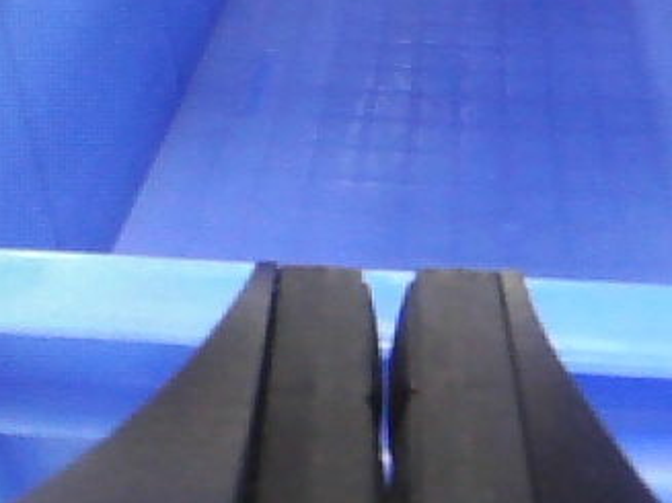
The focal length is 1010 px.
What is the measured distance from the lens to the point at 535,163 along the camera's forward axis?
1.369ft

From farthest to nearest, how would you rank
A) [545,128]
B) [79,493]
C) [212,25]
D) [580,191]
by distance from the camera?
[212,25] > [545,128] > [580,191] > [79,493]

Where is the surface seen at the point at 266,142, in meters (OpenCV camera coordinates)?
(-0.030, -0.046, 0.430)

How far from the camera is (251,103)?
453 mm

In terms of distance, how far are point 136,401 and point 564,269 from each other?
0.23 metres

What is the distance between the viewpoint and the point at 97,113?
1.178 feet

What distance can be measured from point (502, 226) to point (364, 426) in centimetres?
30.2

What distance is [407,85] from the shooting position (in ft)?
1.51

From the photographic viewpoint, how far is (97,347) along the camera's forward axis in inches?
6.38

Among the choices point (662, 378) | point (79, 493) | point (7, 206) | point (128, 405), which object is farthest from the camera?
point (7, 206)

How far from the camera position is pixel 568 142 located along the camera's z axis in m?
0.43

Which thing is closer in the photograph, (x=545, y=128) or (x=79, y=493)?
(x=79, y=493)

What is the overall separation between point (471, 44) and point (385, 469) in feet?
1.37

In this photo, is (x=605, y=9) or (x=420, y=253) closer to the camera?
(x=420, y=253)

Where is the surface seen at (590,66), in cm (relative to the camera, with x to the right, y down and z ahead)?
(12.0, -8.6, 46.7)

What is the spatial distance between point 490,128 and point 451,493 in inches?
14.34

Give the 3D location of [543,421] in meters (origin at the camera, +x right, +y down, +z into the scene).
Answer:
(0.018, 0.015, 0.092)

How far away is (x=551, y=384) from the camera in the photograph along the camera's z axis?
9.8 cm

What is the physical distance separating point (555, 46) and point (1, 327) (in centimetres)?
38.2

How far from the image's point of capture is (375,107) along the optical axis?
450 millimetres

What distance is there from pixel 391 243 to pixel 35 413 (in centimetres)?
22.4

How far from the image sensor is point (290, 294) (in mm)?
117

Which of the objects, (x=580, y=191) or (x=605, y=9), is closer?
(x=580, y=191)
